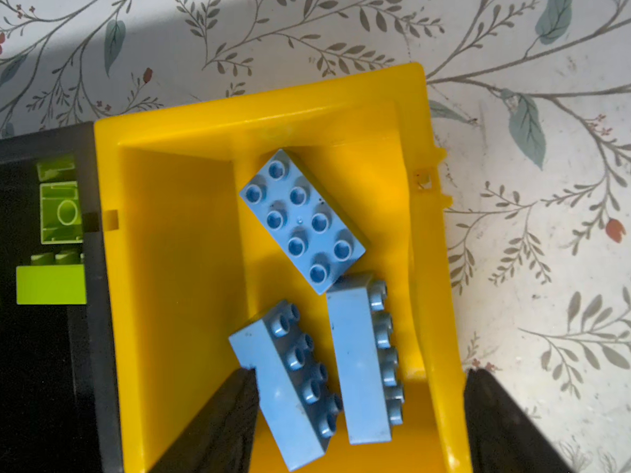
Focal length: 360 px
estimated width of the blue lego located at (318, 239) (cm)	3
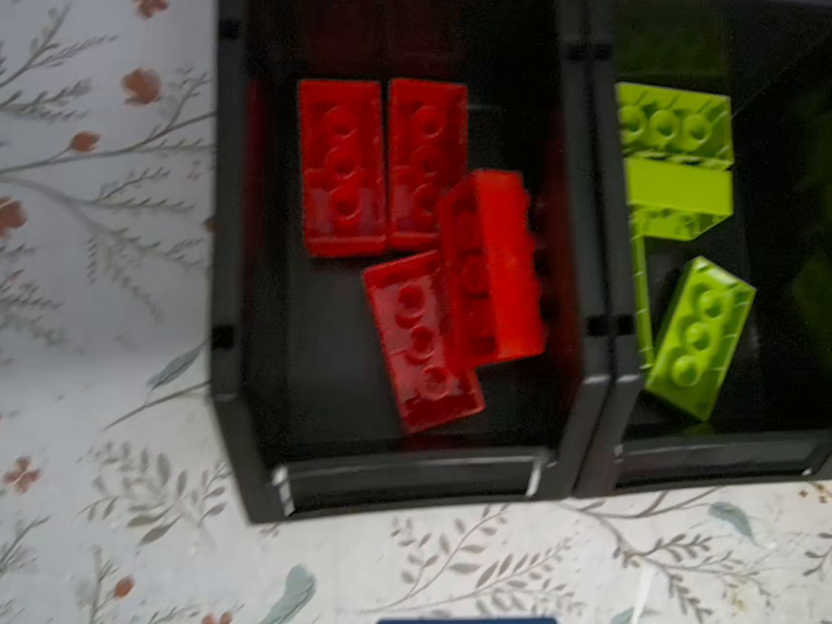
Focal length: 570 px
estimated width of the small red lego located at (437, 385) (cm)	3
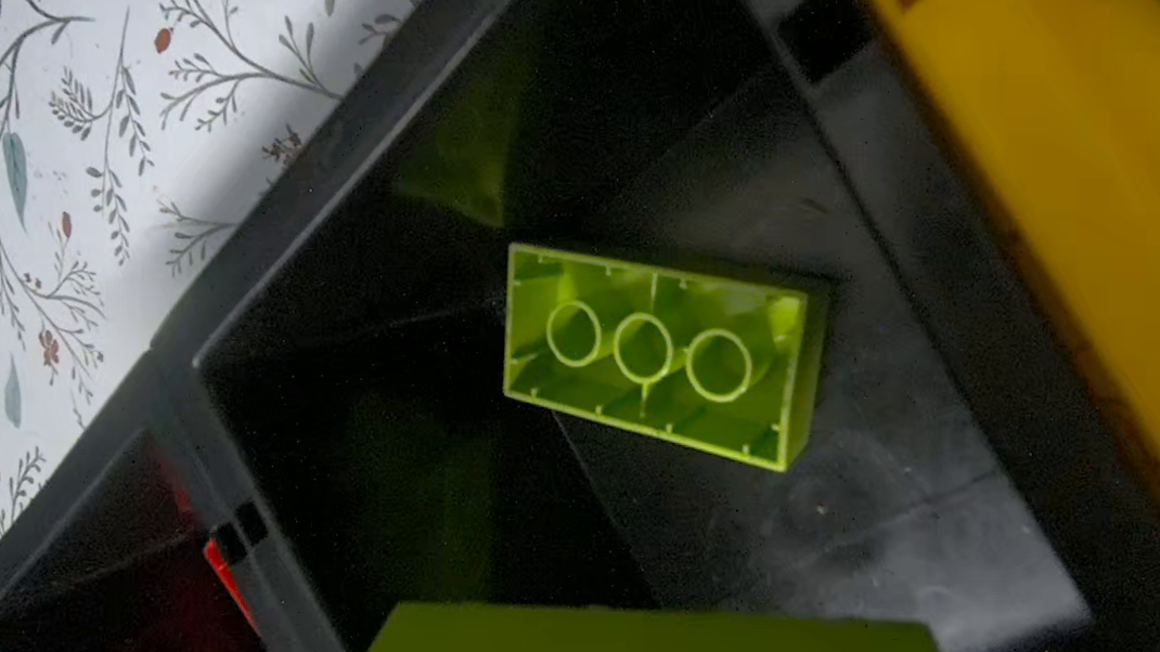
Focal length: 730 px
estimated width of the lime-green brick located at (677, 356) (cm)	3
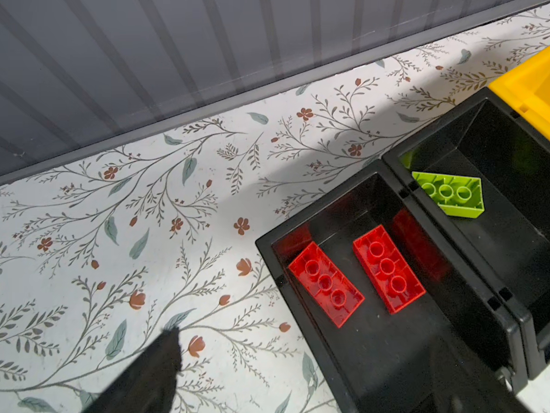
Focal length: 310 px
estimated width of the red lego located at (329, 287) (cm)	3
